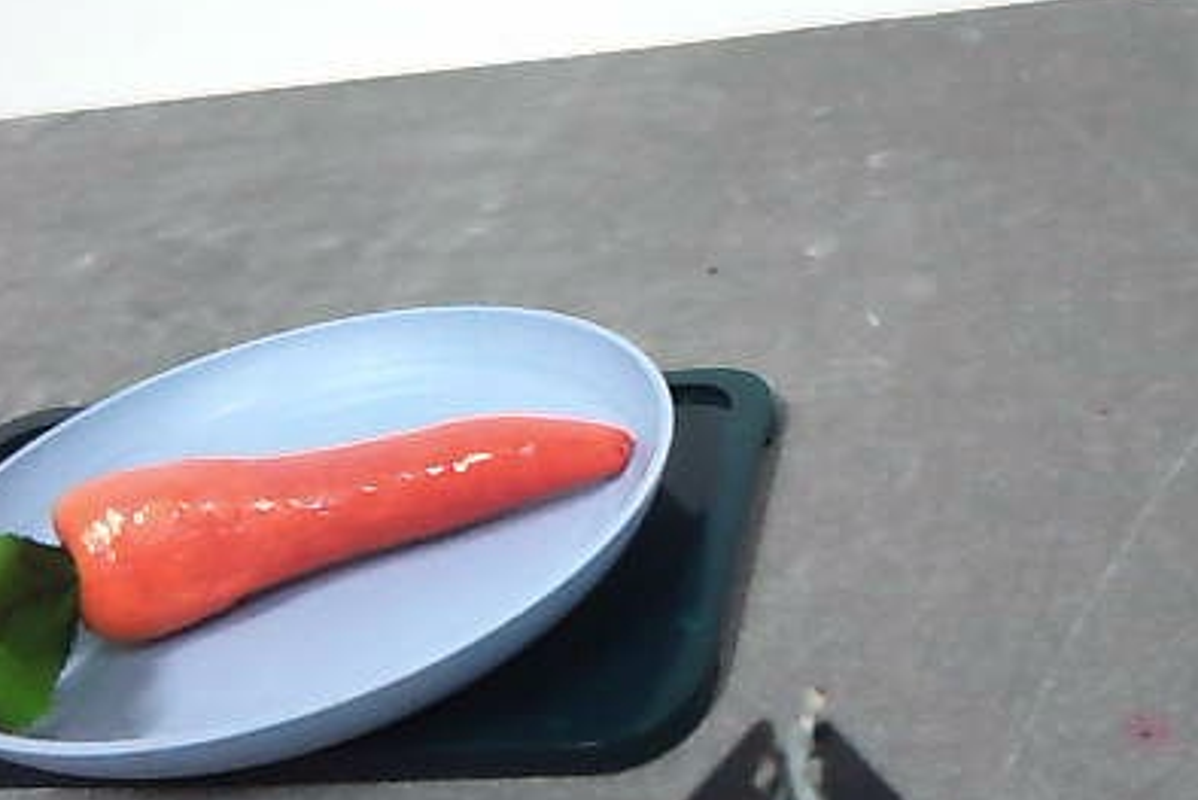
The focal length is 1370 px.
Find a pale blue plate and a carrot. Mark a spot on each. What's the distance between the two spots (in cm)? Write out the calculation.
Pale blue plate: at (357, 646), depth ≈ 33.2 cm
Carrot: at (180, 539), depth ≈ 32.6 cm
Offset in the image plane ≈ 4.7 cm
Depth offset = 33.2 − 32.6 = 0.6 cm
Distance = √(offset in the image plane² + depth offset²) = √(4.7² + 0.6²) = 4.7 cm
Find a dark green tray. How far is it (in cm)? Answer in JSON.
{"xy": [615, 685], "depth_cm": 31.3}
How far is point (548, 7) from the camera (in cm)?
73.7
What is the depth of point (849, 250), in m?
0.501
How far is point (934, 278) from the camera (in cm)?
47.2
